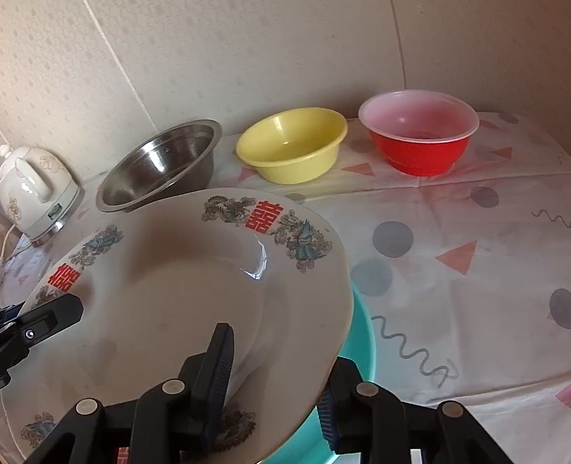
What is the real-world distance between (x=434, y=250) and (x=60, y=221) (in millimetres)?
551

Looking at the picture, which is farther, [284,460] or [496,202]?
[496,202]

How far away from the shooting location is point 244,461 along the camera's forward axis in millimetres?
64

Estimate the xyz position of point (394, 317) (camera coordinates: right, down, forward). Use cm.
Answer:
(6.9, 5.2, 16.9)

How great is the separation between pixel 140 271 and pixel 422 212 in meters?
0.218

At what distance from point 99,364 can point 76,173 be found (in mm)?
538

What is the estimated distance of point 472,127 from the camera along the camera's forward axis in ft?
0.662

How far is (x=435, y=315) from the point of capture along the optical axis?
0.161 meters

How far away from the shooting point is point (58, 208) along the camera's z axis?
0.399 meters

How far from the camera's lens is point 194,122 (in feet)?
1.187

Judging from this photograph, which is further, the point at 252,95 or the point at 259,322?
the point at 252,95

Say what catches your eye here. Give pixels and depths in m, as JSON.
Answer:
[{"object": "teal plate", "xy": [359, 341], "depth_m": 0.158}]

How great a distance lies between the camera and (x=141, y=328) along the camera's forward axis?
0.148m

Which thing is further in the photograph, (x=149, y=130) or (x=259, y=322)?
(x=149, y=130)

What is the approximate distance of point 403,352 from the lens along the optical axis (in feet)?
0.498

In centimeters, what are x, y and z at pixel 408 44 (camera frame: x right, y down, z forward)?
(16.8, -25.6, 30.9)

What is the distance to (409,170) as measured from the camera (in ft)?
0.829

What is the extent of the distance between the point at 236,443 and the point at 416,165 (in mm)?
244
